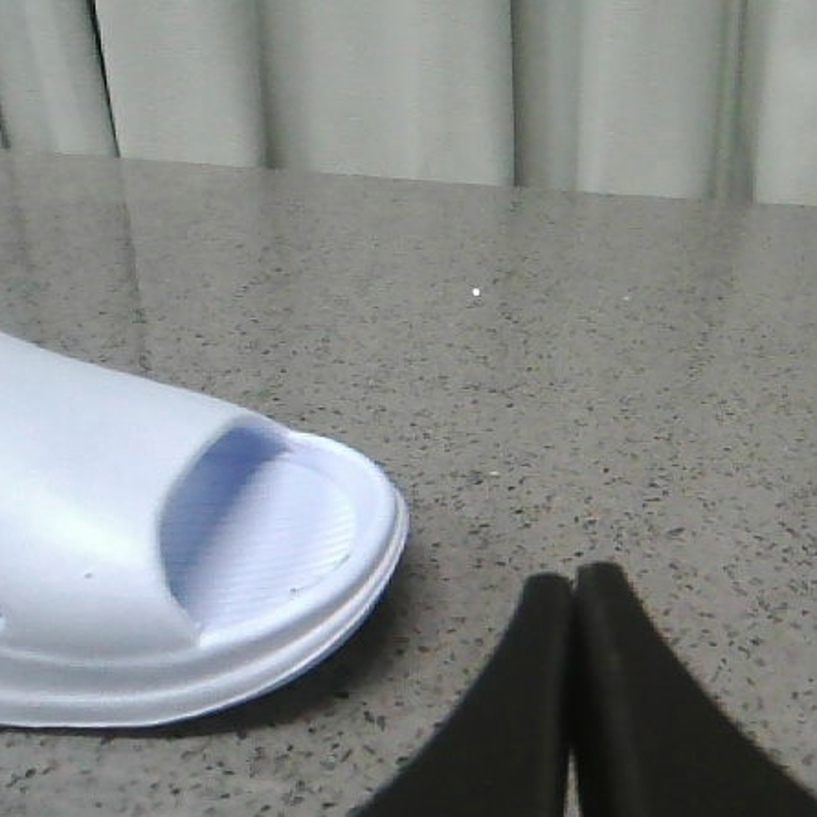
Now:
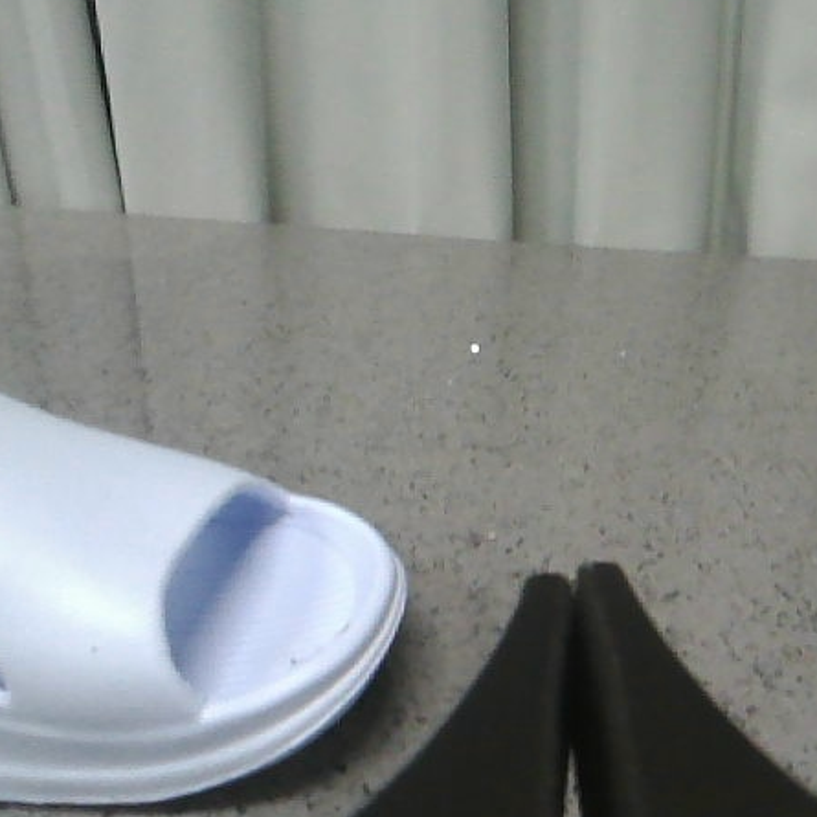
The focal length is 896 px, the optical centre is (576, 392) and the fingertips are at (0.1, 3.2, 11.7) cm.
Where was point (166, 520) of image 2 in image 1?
[161, 455]
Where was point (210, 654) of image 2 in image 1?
[208, 583]
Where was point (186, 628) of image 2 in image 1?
[183, 558]
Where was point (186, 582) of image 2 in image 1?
[182, 514]
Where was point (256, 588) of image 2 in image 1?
[254, 520]
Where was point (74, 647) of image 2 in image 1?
[68, 574]
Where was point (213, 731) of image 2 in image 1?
[212, 658]
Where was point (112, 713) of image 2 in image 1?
[108, 639]
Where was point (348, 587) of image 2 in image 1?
[348, 520]
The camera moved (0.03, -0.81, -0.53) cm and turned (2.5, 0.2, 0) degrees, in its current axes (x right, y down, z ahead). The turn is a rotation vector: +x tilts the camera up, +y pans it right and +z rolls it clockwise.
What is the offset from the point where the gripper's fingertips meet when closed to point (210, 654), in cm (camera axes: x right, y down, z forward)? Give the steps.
Match in image 1: (208, 583)
Lens distortion: small
With the camera's turn undone = (208, 583) rotated by (-2.5, -0.2, 0) degrees = (201, 625)
Disparity in y = 625 - 654 = -29 px
Pixels from centre = 625 - 392 = 233 px
Depth = (focal length · move down - pixels from centre · move ahead) / disparity = (896 · (-0.81) - 233 · (-0.53)) / (-29) = (-725.76 - (-123.49)) / (-29) = -602.27 / (-29) = 20.8 cm
Right of the camera = (x - centre x) · depth / focal length = (210 - 576) · 20.8 / 896 = -8.5 cm
Down from the camera = (y - centre y) · depth / focal length = (654 - 392) · 20.8 / 896 = 6.1 cm
Offset = (right, down, depth) - fingertips = (-8.5, 6.1, 20.8) - (0.1, 3.2, 11.7) = (-8.6, 2.9, 9.1) cm
Between the fingers? no
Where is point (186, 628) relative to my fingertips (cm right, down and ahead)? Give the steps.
Match in image 1: (183, 558)
Lens distortion: small
With the camera's turn undone = (183, 558) rotated by (-2.5, -0.2, 0) degrees = (176, 599)
Disparity in y = 599 - 628 = -29 px
Pixels from centre = 599 - 392 = 207 px
Depth = (focal length · move down - pixels from centre · move ahead) / disparity = (896 · (-0.81) - 207 · (-0.53)) / (-29) = (-725.76 - (-109.71)) / (-29) = -616.05 / (-29) = 21.2 cm
Right of the camera ≈ -9.1 cm
Down from the camera ≈ 5.5 cm
Offset = (right, down, depth) - fingertips = (-9.1, 5.5, 21.2) - (0.1, 3.2, 11.7) = (-9.2, 2.3, 9.5) cm
Between the fingers? no
